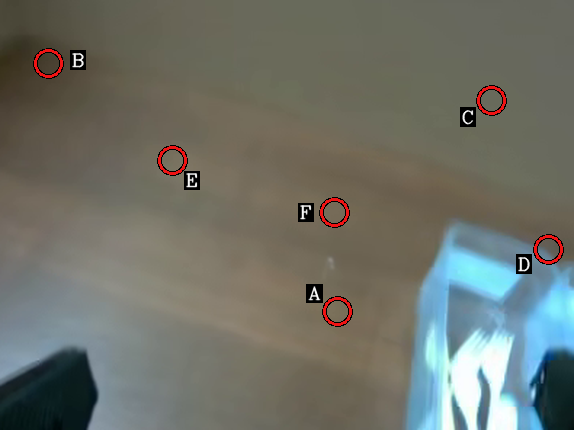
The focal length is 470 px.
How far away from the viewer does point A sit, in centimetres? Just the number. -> 51.2
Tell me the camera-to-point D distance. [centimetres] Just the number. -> 63.0
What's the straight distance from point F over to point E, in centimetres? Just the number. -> 22.2
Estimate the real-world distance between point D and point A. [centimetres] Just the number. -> 33.4
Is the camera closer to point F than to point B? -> Yes.
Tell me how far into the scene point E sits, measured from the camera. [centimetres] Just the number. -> 62.4
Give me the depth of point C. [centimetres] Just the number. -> 63.7
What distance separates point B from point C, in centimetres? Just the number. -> 64.7
